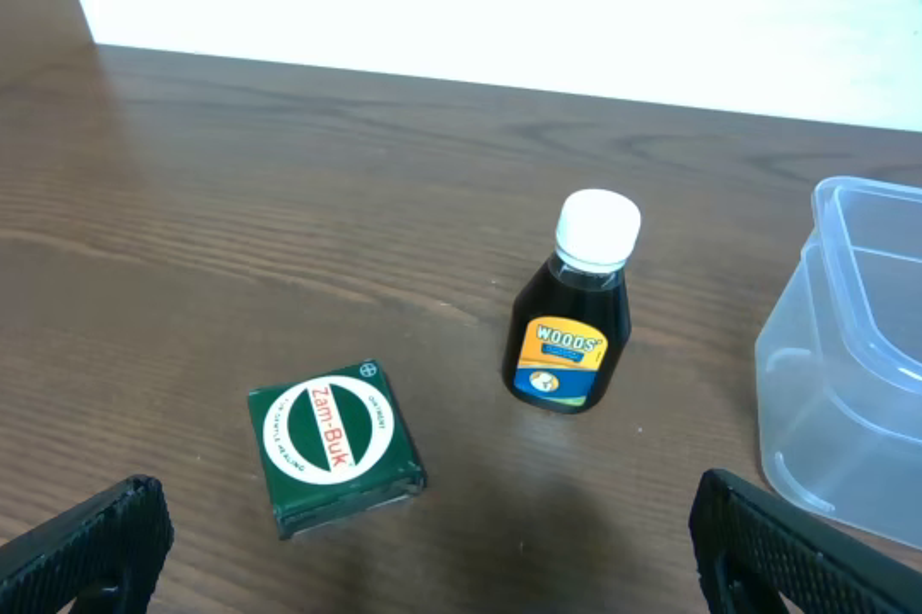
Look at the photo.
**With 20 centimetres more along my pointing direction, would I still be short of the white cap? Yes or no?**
No.

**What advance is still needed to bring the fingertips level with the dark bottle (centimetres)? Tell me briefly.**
Still 14.1 centimetres.

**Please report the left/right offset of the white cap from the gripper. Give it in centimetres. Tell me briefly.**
Probably 7.2 centimetres to the right.

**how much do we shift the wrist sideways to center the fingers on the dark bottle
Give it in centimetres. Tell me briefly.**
Close to 6.6 centimetres to the right.

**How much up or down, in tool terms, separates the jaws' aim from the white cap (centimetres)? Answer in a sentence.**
You need 1.0 centimetres up.

